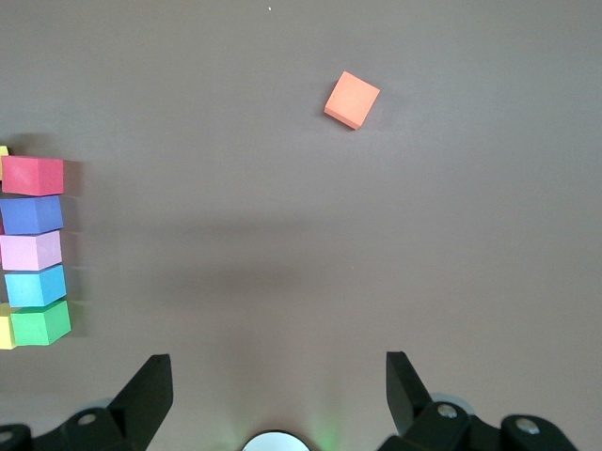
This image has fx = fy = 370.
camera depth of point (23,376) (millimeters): 720
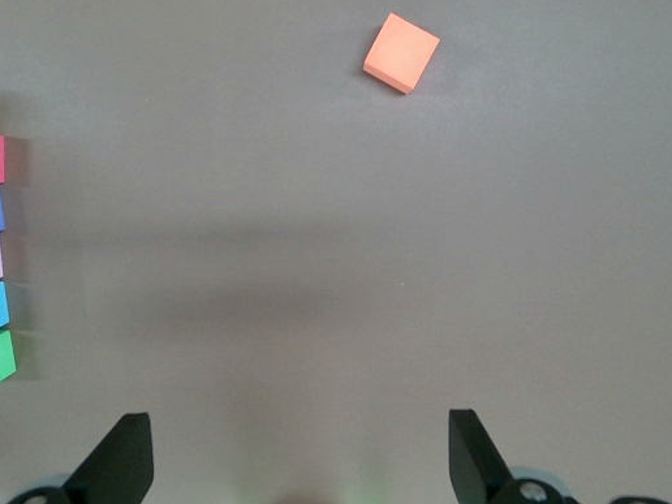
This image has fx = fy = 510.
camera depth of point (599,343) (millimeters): 667
